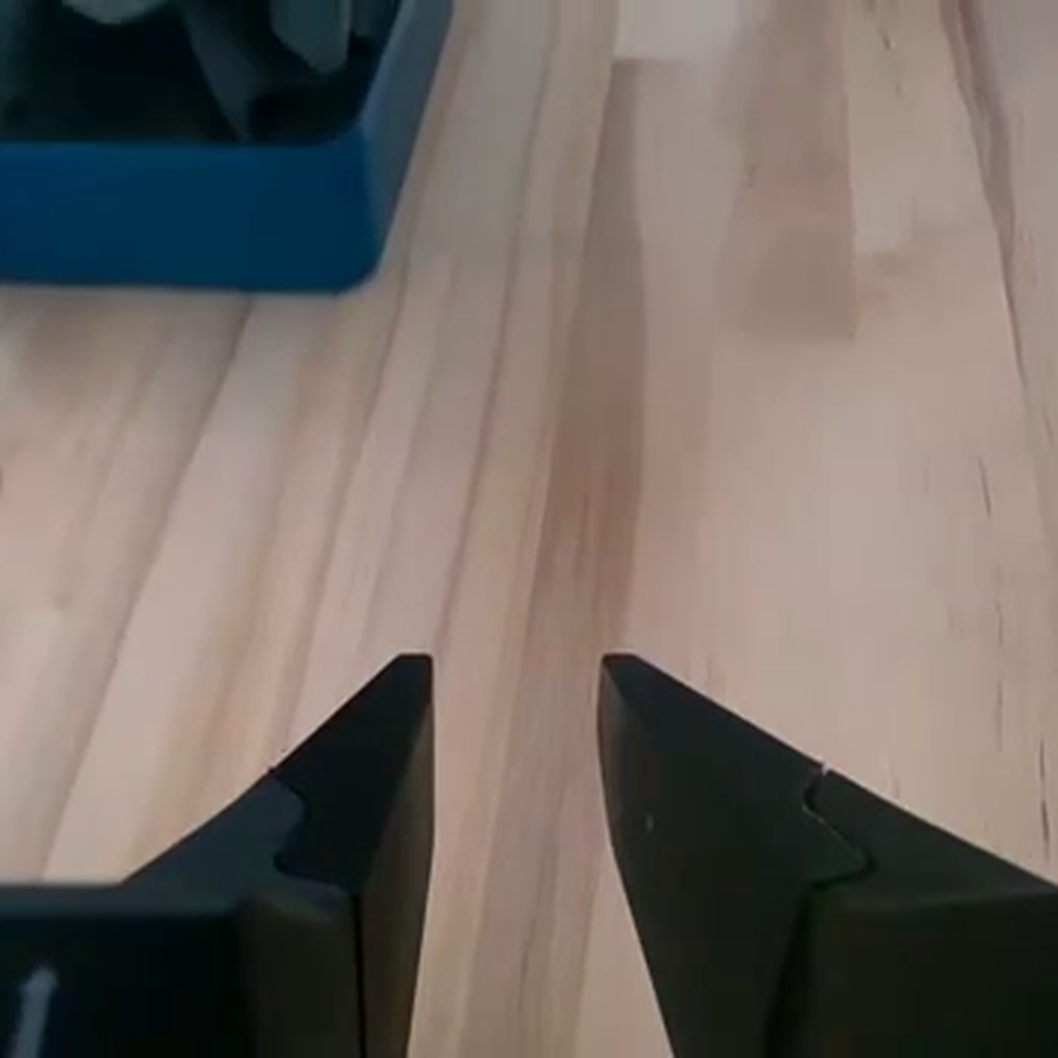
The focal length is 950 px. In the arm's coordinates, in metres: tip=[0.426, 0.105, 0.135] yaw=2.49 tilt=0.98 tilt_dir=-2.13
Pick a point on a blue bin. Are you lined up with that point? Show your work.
Blue bin: pixel (163, 216)
Where the gripper would land, going straight down: (563, 972)
Offset right in the picture: about -0.116 m
Offset up in the picture: about 0.230 m
Picture right, in the arm's axes = (cos(yaw), sin(yaw)) = (cos(2.49), sin(2.49)) = (-0.795, 0.606)
Picture up, in the arm's axes = (-sin(yaw), cos(yaw)) = (-0.606, -0.795)
Move = offset right * picture right + offset up * picture up = -0.116 * (-0.795, 0.606) + 0.230 * (-0.606, -0.795) = (-0.047, -0.253) m
New position = tip + move = (0.426, 0.105) + (-0.047, -0.253) = (0.379, -0.148) m
Length of the move = sqrt((-0.047)^2 + (-0.253)^2) = 0.257 m
Lined up (within 0.02 m)? 0.257 >= 0.02, so no
